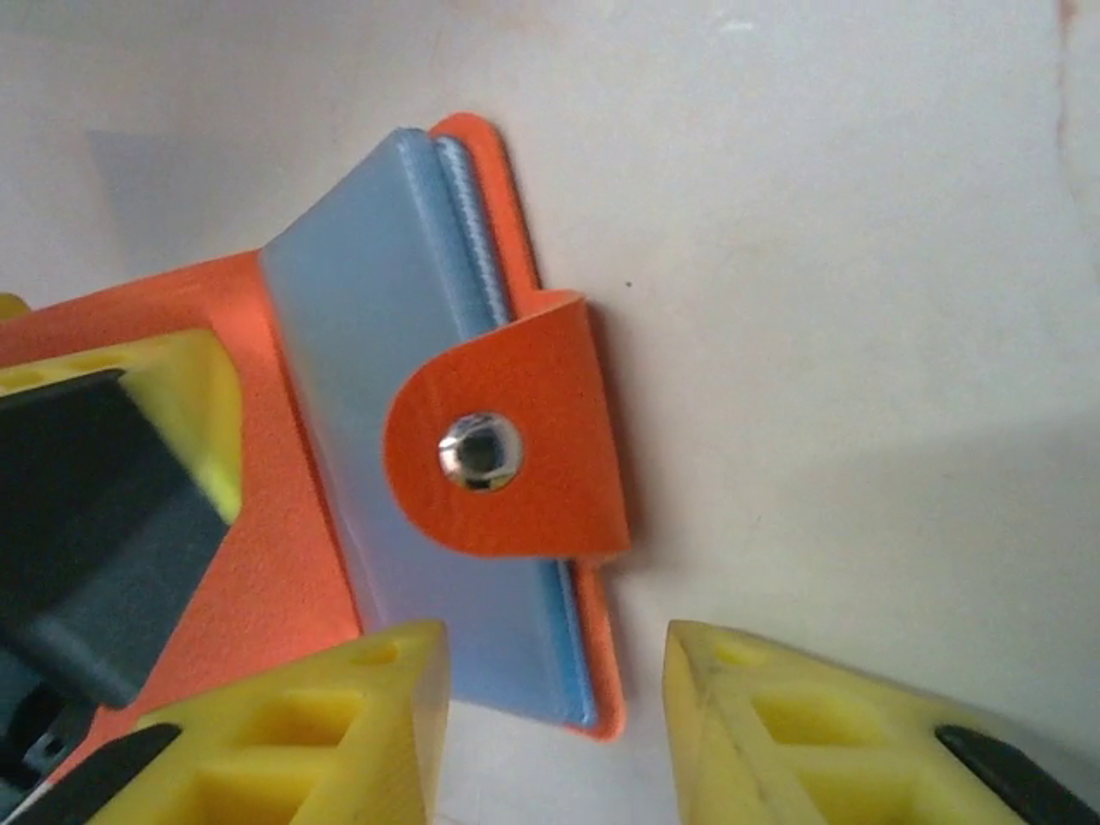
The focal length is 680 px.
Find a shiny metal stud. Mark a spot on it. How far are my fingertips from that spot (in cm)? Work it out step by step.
Where the fingertips would meet: at (556, 654), depth ≈ 9.4 cm
Shiny metal stud: at (483, 446), depth ≈ 8.3 cm
Ahead = object depth - fingertip depth = 8.3 - 9.4 = -1.1 cm
Right of the fingertips ≈ -0.9 cm
Down from the fingertips ≈ -3.0 cm
Total distance = √(ahead² + right² + down²) = √((-1.1)² + (-0.9)² + (-3.0)²) = 3.3 cm
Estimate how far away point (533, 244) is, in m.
0.102
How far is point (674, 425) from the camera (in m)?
0.092
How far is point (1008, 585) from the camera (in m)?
0.069
